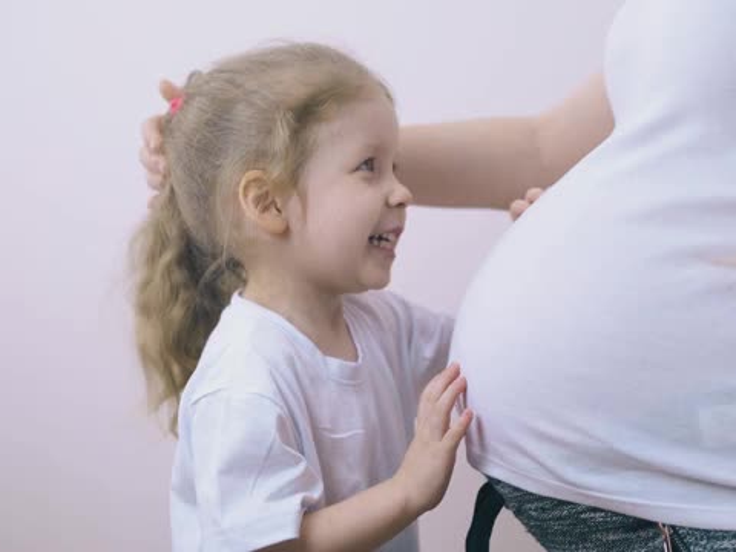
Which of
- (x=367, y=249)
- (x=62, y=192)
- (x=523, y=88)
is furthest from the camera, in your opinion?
(x=62, y=192)

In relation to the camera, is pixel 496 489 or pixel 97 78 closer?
pixel 496 489

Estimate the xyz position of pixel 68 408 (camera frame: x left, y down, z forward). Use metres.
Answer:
(0.49, 0.21, 1.78)

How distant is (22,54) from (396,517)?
1135 mm

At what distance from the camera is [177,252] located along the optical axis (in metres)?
1.13

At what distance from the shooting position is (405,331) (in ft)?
3.98

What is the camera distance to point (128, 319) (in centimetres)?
175

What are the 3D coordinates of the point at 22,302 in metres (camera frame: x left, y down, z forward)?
(0.56, 0.04, 1.79)

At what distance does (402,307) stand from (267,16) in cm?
59

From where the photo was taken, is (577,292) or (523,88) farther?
(523,88)

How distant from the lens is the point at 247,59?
3.53 ft

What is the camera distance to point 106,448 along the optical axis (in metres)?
1.77

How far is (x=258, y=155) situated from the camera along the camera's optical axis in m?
1.03

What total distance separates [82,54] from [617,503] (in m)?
1.21

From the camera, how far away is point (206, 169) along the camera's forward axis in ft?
3.48

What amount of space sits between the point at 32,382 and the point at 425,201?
87cm

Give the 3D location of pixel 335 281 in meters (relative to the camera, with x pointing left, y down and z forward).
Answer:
(0.03, 0.01, 1.06)

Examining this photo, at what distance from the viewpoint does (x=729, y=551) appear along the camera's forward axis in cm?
79

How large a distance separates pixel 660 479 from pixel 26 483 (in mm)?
1288

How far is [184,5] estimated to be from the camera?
5.42ft

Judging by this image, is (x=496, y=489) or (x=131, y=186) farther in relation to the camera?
(x=131, y=186)

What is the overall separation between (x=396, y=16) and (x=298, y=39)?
15 cm

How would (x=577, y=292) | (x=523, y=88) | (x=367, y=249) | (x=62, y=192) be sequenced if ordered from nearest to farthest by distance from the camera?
(x=577, y=292), (x=367, y=249), (x=523, y=88), (x=62, y=192)
